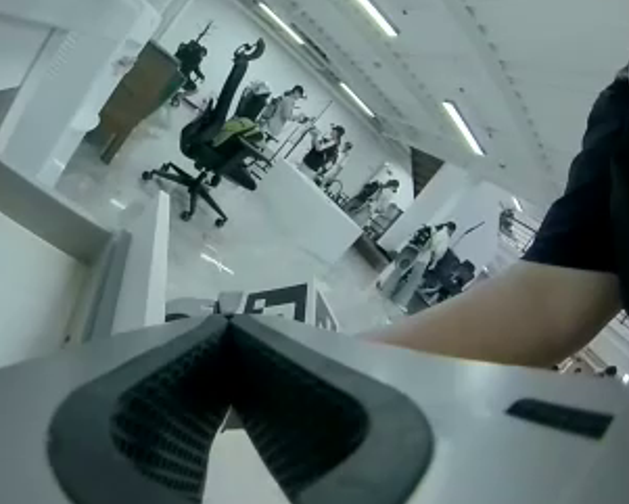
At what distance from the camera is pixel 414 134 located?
589.0 centimetres

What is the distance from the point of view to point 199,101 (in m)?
4.53

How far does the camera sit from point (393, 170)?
5940 mm

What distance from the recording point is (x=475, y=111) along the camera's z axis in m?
4.54

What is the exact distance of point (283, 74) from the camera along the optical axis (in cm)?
476.4

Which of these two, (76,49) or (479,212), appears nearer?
(76,49)

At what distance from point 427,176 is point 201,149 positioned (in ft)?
17.35

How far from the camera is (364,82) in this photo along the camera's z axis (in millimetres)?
5248

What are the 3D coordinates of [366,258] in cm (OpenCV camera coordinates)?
(92.6, 12.0, 588.3)

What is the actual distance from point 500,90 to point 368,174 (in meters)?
2.83

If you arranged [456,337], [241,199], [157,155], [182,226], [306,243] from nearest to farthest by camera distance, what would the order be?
[456,337] < [182,226] < [157,155] < [241,199] < [306,243]

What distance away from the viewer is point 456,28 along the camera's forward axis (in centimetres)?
265.6

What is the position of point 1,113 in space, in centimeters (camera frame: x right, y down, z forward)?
(-32.6, -12.9, 20.6)

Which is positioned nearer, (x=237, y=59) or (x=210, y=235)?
(x=237, y=59)

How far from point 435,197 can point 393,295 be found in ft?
7.34

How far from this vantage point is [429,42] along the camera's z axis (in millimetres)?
3560

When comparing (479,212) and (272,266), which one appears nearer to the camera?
(272,266)

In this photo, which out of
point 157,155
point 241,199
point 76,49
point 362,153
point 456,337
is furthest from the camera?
point 362,153

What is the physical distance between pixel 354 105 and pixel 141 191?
4551 mm

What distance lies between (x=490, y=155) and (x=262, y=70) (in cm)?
416.9

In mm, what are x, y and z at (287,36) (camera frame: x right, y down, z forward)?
(-293, -3539, 4487)

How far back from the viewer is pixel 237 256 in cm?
216.8

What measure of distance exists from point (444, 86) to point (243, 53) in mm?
3876
